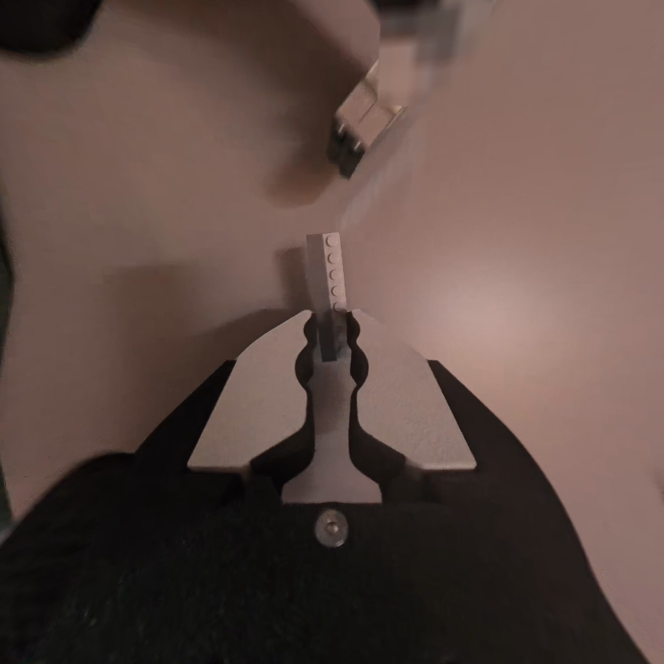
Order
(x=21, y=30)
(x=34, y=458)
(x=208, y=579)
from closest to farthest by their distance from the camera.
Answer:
1. (x=208, y=579)
2. (x=21, y=30)
3. (x=34, y=458)

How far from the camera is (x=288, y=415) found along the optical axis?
0.075 m

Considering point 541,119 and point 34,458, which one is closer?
point 541,119

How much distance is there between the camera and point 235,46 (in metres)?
0.165

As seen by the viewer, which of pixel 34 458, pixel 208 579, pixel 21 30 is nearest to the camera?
pixel 208 579

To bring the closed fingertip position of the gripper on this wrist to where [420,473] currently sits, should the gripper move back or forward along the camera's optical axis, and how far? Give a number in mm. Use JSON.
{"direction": "back", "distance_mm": 82}

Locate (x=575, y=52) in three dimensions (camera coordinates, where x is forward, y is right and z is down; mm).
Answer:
(163, 143, -164)

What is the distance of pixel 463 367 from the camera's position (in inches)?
7.13

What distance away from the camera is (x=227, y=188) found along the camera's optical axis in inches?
6.80

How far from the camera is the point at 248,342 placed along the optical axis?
7.13 inches

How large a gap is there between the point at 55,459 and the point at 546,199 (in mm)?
360

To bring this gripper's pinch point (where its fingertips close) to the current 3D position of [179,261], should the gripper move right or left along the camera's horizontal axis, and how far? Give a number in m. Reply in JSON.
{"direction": "left", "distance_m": 0.097}

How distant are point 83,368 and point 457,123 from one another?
28.2 centimetres

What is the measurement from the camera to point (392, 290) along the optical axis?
177mm

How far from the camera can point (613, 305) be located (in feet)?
0.579

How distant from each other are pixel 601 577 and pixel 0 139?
48.3 cm

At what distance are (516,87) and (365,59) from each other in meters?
0.091

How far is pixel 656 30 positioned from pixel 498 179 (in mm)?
120

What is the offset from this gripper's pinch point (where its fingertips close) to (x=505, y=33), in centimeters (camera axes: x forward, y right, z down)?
(1.9, 10.1, -16.6)

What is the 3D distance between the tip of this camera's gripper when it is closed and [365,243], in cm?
6.0

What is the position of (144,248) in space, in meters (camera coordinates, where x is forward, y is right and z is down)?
(0.176, -0.119, -0.053)

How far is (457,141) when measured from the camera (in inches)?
6.64

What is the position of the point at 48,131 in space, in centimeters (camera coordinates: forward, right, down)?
(17.0, -17.3, -12.2)

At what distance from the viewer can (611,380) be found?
0.181 meters

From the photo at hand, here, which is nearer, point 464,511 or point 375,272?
point 464,511

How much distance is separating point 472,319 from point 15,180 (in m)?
0.299

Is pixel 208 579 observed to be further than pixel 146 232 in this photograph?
No
